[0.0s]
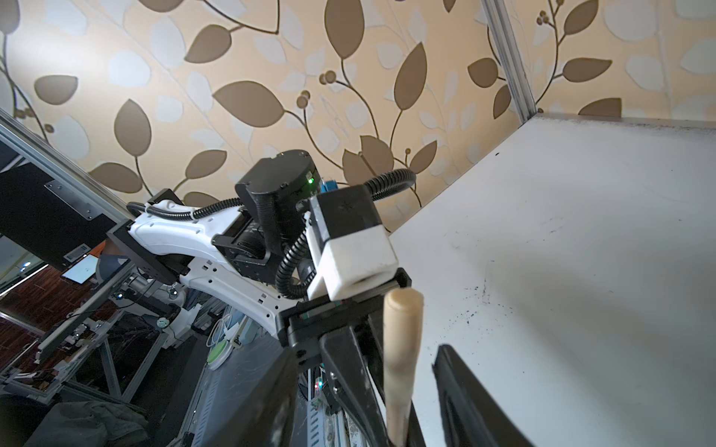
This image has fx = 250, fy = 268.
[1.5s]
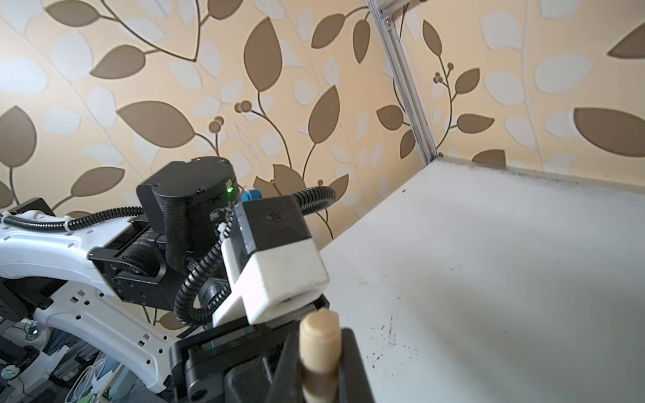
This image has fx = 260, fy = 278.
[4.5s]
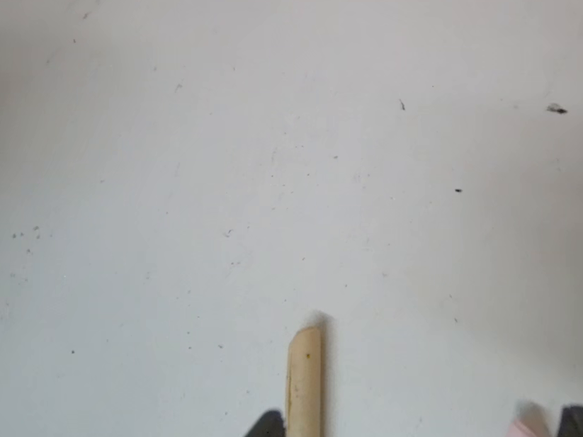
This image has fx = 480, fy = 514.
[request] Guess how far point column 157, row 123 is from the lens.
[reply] 33.2 centimeters
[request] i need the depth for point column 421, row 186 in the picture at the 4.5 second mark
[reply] 22.5 centimeters
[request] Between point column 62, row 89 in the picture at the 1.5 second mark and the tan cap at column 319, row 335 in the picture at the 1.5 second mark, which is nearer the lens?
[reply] the tan cap at column 319, row 335 in the picture at the 1.5 second mark
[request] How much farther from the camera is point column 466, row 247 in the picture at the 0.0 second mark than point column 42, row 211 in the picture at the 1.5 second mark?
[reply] 20.8 centimeters
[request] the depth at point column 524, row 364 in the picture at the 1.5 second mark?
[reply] 32.2 centimeters
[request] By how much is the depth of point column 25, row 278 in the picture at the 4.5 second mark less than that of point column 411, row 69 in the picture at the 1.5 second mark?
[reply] 38.1 centimeters
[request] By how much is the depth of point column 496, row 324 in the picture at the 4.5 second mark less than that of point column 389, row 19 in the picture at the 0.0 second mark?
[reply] 41.4 centimeters
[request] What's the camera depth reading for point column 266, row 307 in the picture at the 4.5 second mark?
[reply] 25.5 centimeters
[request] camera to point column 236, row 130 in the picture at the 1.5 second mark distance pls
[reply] 64.9 centimeters
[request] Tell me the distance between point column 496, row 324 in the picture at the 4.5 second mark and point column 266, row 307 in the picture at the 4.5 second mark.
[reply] 11.4 centimeters
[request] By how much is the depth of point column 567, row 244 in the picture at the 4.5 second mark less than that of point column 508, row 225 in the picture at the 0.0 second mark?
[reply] 32.7 centimeters
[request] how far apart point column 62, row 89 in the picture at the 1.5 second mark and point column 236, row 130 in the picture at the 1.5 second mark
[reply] 34.6 centimeters
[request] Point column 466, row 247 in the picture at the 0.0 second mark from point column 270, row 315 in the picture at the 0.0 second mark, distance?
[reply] 40.7 centimeters
